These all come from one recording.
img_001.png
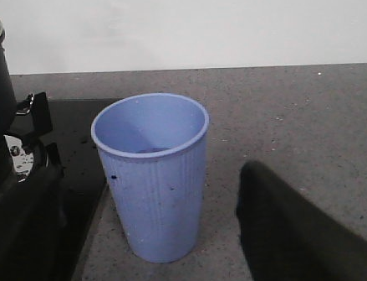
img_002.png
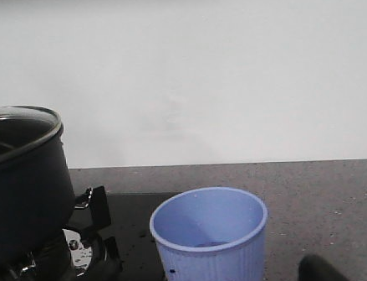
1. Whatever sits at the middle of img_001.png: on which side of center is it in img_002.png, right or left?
right
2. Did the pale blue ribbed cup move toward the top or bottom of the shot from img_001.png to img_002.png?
bottom
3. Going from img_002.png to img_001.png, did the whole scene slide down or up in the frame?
up
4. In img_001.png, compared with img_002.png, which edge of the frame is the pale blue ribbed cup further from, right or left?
right
